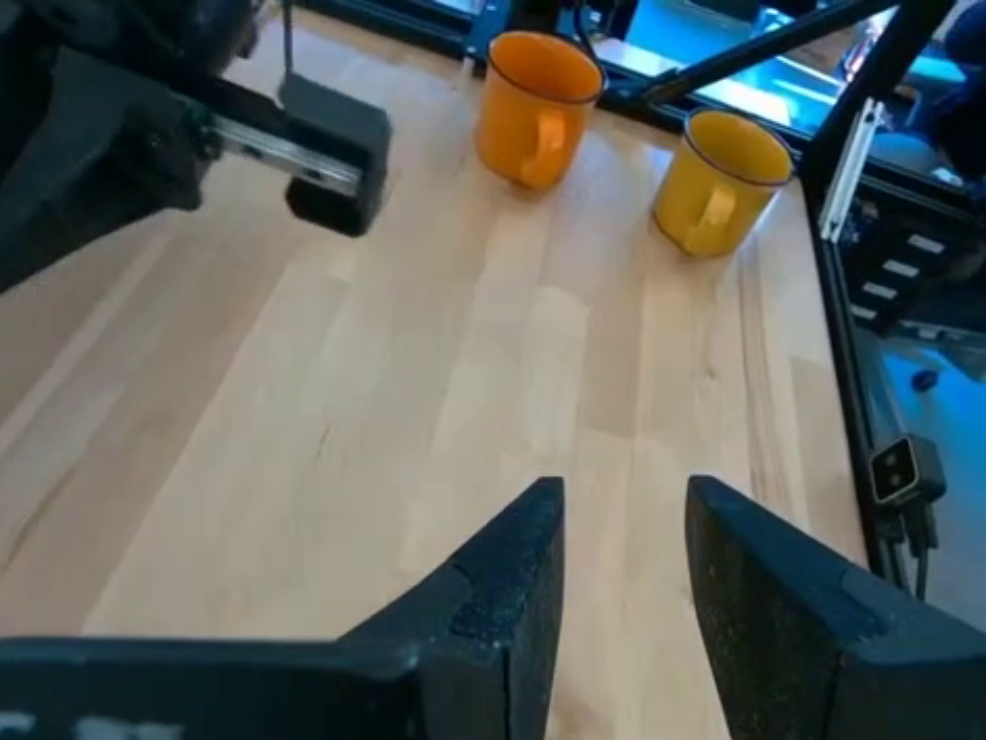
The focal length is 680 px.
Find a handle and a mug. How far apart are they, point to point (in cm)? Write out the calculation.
Handle: at (542, 168), depth ~ 61.6 cm
Mug: at (705, 212), depth ~ 60.4 cm
Gap across the image ~ 15.2 cm
Depth gap = 61.6 - 60.4 = 1.2 cm
Distance = sqrt(gap across the image**2 + depth gap**2) = sqrt(15.2**2 + 1.2**2) = 15.2 cm
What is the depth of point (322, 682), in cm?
3.5
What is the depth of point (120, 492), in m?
0.375
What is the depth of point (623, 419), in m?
0.510
